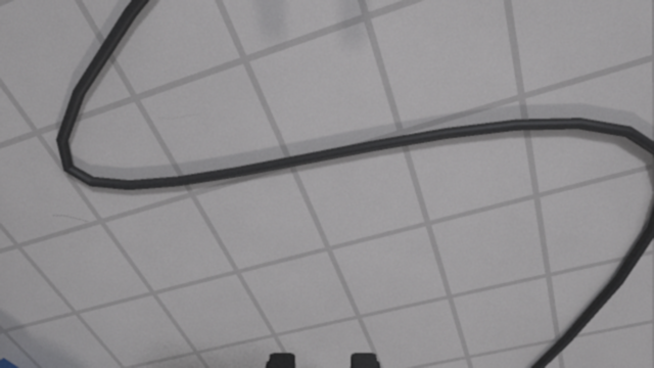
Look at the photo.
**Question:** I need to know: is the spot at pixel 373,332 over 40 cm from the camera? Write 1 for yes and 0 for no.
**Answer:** 0

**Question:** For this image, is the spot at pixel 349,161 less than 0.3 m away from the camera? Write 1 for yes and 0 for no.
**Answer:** 1

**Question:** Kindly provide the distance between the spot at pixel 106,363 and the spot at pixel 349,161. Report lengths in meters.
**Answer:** 0.141 m.

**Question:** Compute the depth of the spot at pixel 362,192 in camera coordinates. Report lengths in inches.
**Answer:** 6.0 in.

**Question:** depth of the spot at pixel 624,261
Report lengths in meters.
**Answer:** 0.161 m.

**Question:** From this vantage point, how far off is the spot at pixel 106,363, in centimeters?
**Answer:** 20.1 cm.

